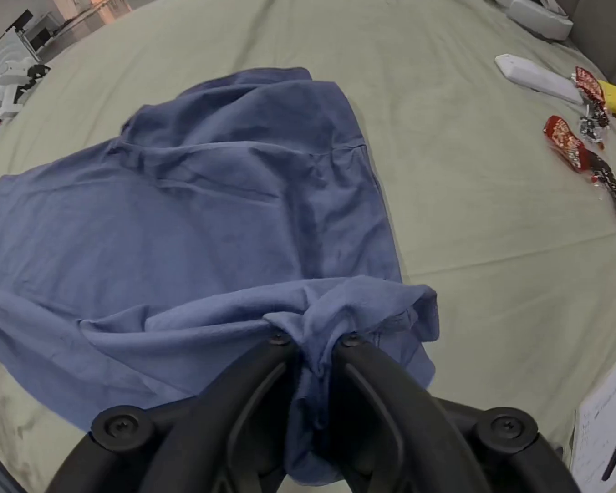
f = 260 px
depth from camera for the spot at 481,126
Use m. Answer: approximately 0.185 m
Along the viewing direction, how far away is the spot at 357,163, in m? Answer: approximately 0.178 m
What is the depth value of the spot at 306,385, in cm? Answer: approximately 9.9 cm
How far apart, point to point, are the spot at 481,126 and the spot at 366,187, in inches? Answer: approximately 5.4 in
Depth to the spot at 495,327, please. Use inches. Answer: approximately 5.5 in
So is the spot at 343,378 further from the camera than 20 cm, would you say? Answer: no
